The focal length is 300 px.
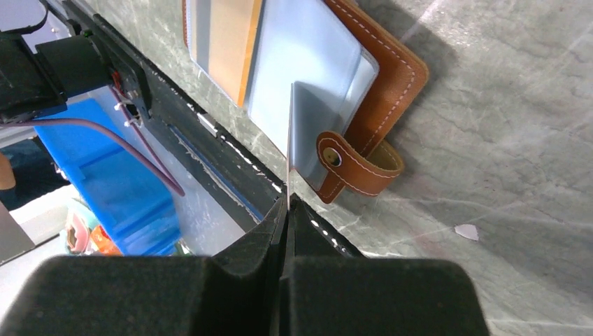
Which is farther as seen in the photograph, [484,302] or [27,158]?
[27,158]

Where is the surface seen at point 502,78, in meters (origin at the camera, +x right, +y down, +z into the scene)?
(0.062, -0.027, 0.093)

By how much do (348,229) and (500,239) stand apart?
9.0 centimetres

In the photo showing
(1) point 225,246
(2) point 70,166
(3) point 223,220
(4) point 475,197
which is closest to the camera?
(4) point 475,197

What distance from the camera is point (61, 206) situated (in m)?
2.754

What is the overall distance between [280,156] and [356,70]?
11.1 centimetres

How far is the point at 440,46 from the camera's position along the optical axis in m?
0.101

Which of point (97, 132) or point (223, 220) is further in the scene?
point (97, 132)

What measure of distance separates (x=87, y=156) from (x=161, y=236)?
0.202 meters

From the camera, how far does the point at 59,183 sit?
147.1 cm

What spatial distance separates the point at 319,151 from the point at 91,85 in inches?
14.19

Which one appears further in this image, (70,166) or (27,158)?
(27,158)

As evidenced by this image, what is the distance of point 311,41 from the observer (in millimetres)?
122

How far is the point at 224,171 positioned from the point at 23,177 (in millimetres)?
1529

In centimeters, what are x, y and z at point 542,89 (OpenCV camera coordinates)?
(7.0, -2.2, 8.7)

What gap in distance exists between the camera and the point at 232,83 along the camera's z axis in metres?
0.183

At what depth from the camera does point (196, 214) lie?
0.474 m

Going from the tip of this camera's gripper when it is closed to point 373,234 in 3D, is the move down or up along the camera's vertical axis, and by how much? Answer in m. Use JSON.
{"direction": "down", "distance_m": 0.021}

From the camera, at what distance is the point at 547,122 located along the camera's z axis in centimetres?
9.0

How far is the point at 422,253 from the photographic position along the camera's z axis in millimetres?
157

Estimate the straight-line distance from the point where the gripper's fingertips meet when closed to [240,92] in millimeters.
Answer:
78

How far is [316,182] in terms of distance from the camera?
16.0cm

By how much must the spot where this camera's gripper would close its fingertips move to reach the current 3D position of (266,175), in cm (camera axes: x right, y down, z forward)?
(-2.3, -1.2, 9.1)

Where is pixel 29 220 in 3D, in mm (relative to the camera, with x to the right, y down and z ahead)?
(-2354, 461, 2588)

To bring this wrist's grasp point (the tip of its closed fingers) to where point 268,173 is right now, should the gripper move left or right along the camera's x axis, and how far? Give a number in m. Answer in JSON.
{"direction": "left", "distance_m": 0.021}

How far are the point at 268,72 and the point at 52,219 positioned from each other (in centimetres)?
344.2

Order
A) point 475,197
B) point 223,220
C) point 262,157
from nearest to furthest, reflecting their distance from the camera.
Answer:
1. point 475,197
2. point 262,157
3. point 223,220
